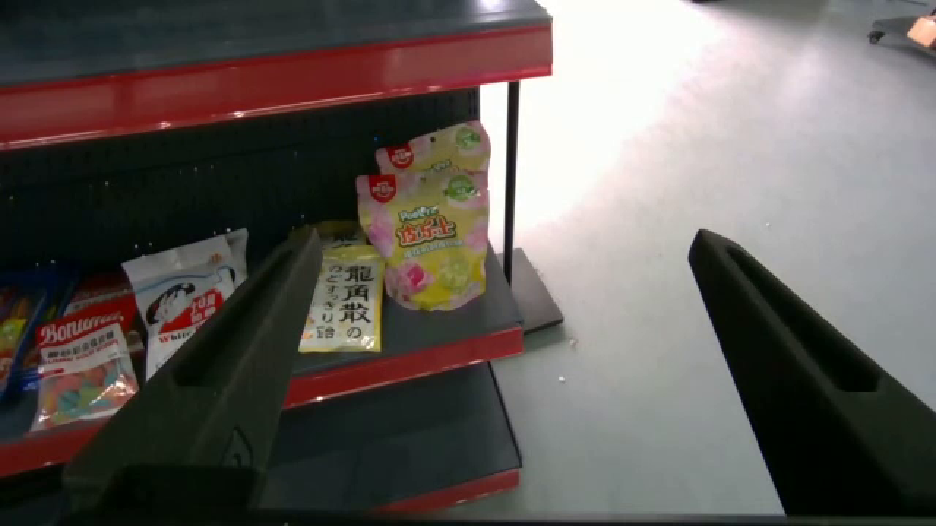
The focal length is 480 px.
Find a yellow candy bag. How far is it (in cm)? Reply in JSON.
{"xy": [420, 209], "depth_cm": 63.8}
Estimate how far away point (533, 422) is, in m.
1.156
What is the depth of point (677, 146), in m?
1.891
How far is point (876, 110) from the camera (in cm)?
211.9
